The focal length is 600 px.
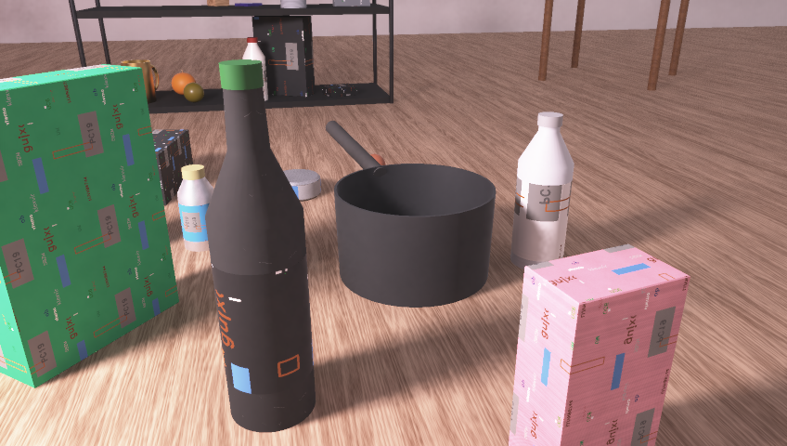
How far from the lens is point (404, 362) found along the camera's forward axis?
0.60 meters

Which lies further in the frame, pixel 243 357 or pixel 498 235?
pixel 498 235

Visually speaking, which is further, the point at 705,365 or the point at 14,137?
the point at 705,365

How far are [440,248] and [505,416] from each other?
0.21 metres

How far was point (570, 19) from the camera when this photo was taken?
160.24 inches

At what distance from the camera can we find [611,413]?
0.43 meters

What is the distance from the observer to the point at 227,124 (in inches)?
17.09

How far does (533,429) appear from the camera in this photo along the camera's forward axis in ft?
1.47

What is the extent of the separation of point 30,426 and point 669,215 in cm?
90.1

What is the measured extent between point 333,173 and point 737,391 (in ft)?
2.61

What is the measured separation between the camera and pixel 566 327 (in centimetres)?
38.9

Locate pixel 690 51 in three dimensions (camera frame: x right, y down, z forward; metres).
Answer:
(1.487, -0.856, 2.988)

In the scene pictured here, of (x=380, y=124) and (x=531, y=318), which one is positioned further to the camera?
(x=380, y=124)

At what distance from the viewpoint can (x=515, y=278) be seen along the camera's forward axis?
76.4 centimetres

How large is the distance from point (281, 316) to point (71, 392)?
0.24 m

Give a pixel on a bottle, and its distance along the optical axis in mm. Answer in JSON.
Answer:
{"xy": [542, 195], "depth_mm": 741}

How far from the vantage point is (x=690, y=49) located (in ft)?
10.04

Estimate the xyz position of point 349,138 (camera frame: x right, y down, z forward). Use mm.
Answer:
(-66, -125, 893)
